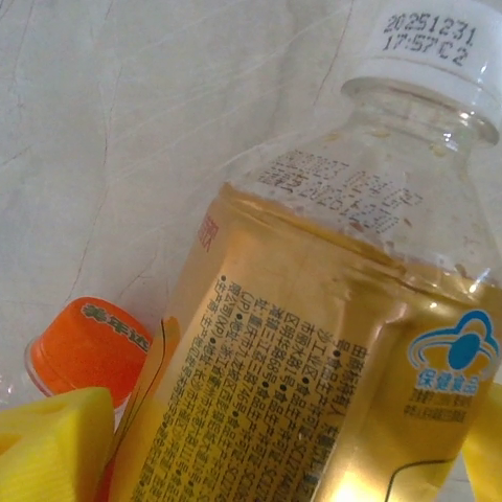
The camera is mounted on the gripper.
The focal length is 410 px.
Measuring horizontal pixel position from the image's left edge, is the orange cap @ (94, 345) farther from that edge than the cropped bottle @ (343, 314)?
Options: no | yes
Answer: no
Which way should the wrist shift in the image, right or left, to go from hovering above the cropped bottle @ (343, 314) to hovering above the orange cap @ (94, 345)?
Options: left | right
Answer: left
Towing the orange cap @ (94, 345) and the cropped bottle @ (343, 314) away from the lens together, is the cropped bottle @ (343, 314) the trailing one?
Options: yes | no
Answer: yes
